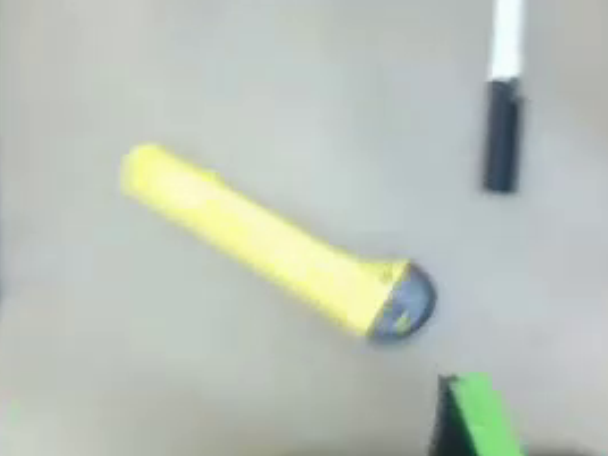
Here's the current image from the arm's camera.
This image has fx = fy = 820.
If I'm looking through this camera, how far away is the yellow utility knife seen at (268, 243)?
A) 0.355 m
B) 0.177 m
A

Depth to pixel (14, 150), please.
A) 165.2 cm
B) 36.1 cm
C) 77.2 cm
B

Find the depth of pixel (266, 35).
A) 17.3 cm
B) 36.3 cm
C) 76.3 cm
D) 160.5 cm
B

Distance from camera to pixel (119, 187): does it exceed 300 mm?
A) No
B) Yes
B

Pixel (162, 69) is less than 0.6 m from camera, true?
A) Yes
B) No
A

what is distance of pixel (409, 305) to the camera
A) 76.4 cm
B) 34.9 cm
B

